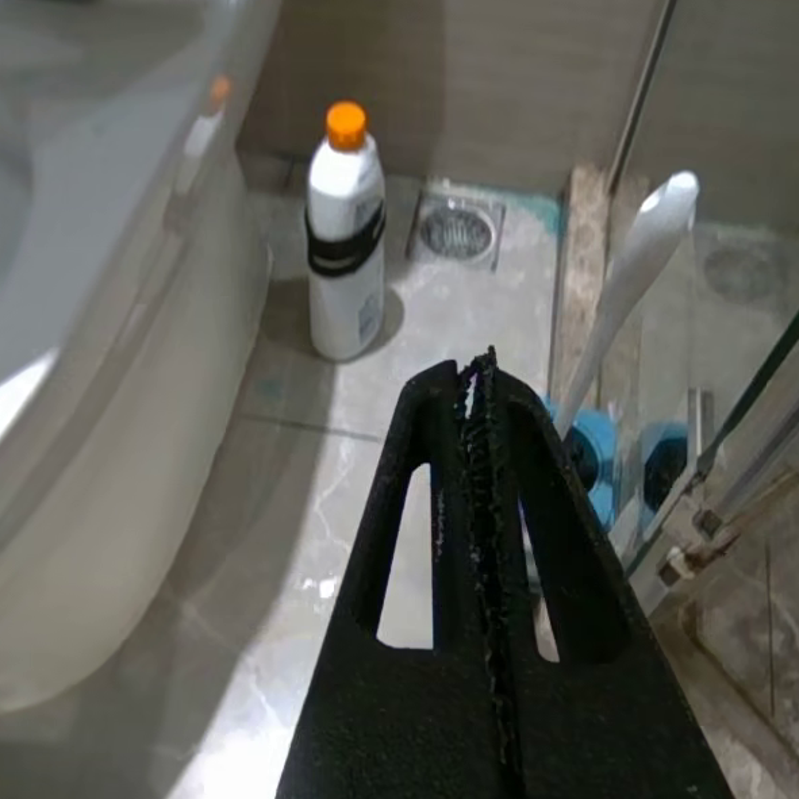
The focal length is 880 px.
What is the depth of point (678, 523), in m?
0.451
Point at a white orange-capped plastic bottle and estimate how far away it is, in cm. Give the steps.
Pixel: (344, 185)
Edges: (307, 231), (383, 231)
Apparent size = 383 - 307 = 76 px
True size ~ 6.2 cm
Depth = focal length * true size / apparent size = 880 * 6.2 / 76 = 71.8 cm
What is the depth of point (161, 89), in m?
0.467
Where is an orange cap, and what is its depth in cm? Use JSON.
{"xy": [344, 125], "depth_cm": 63.9}
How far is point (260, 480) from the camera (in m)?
0.764
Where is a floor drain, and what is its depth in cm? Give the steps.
Pixel: (458, 222)
Edges: (414, 224), (499, 237)
Apparent size = sqrt((499 - 414)**2 + (237 - 224)**2) = 86 px
True size ~ 9.2 cm
Depth = focal length * true size / apparent size = 880 * 9.2 / 86 = 94.1 cm
